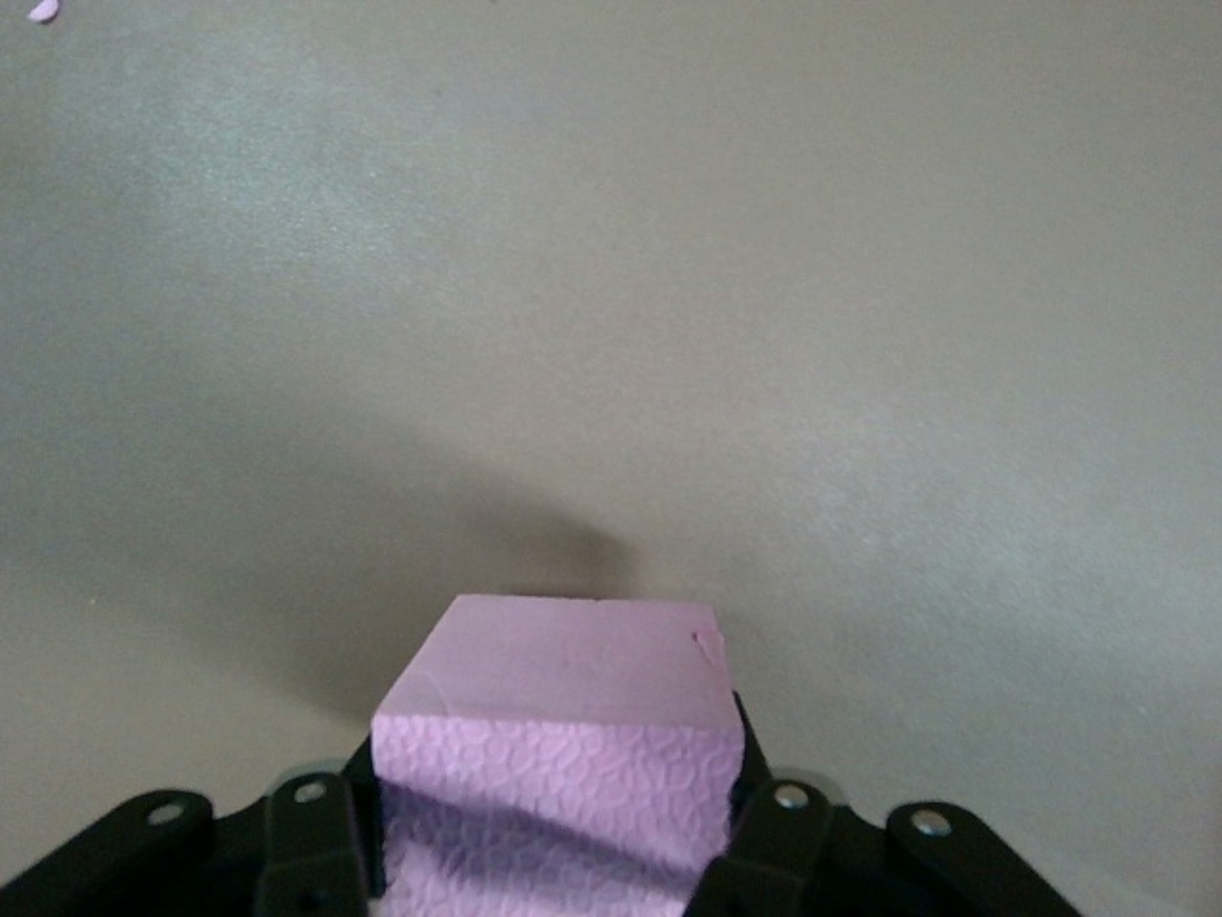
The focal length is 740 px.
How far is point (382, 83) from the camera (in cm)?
18.9
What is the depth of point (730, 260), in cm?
19.8
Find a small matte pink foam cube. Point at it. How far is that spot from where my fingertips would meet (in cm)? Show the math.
Where the fingertips would meet: at (570, 746), depth ≈ 16.4 cm
Small matte pink foam cube: at (558, 736), depth ≈ 11.4 cm
Forward = object depth - fingertip depth = 11.4 - 16.4 = -5.0 cm
Right of the fingertips ≈ 0.1 cm
Down from the fingertips ≈ -2.1 cm
Straight-line distance = √(forward² + right² + down²) = √((-5.0)² + 0.1² + (-2.1)²) = 5.4 cm
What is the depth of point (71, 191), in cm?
18.9
